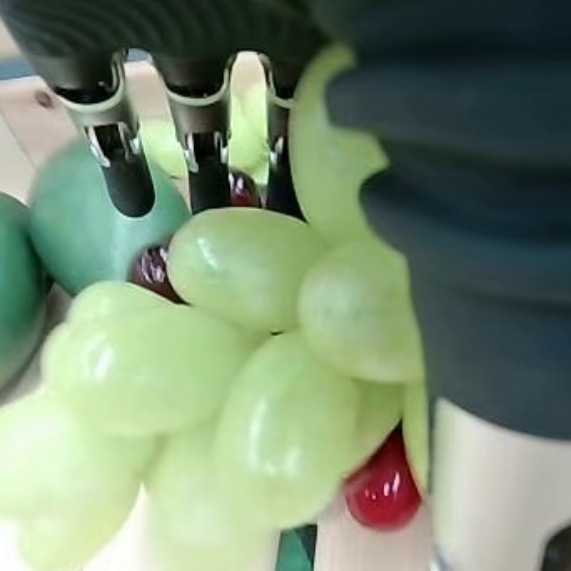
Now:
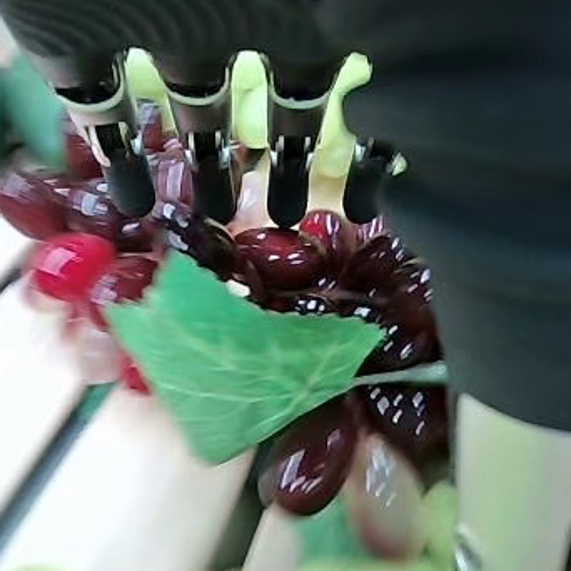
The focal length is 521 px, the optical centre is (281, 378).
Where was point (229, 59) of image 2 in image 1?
on the gripper
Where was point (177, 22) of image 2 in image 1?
on the gripper
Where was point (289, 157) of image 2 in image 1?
on the gripper
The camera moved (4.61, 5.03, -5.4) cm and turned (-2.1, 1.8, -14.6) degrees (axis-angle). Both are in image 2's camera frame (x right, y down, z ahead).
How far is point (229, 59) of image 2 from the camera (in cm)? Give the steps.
In image 1: it moves with the camera, so can't triangulate
Depth by eye ≈ 13.5 cm
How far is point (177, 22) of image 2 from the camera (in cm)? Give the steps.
In image 1: it moves with the camera, so can't triangulate
Depth by eye ≈ 7.0 cm
